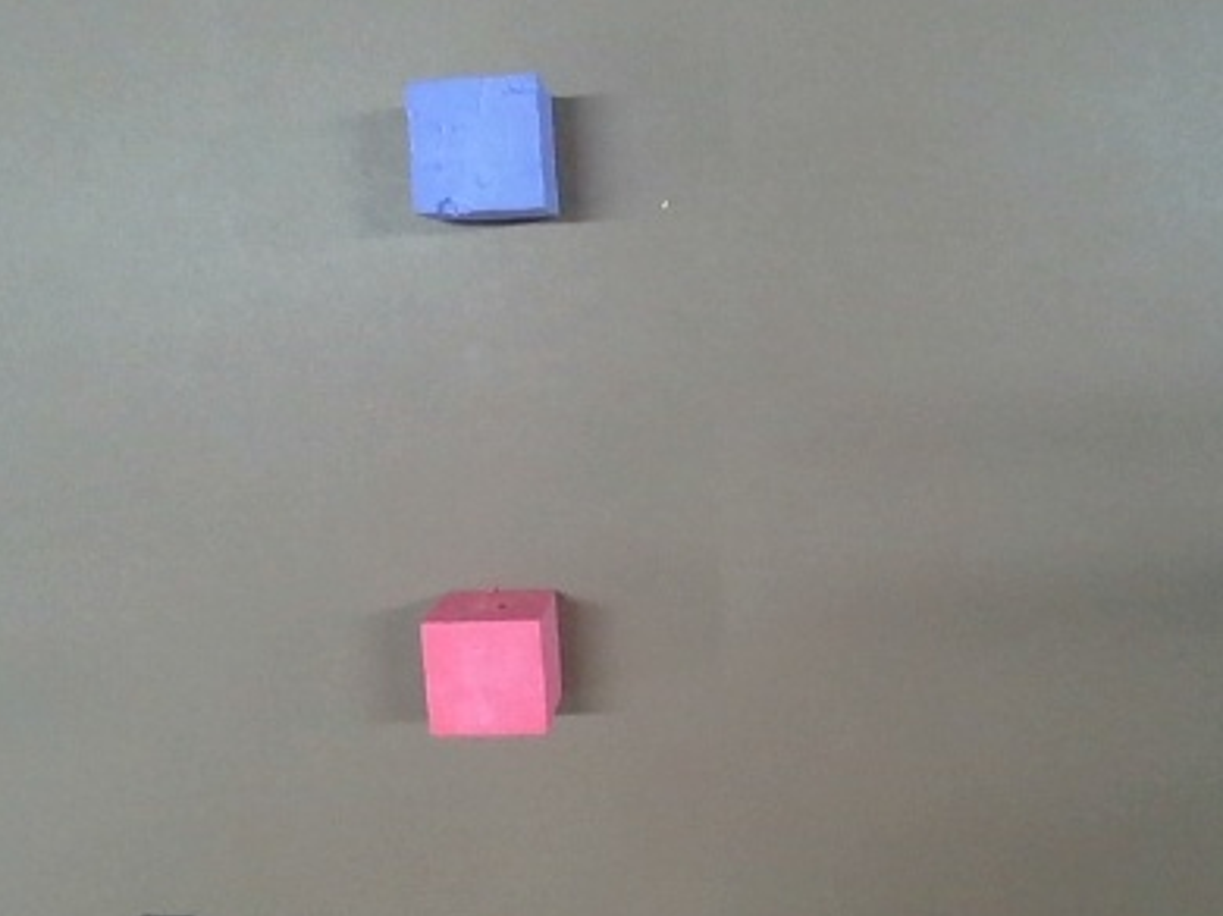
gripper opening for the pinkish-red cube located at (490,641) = 6.6 centimetres
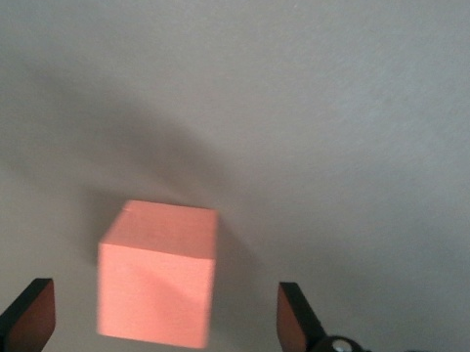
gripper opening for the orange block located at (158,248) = 5.7 centimetres
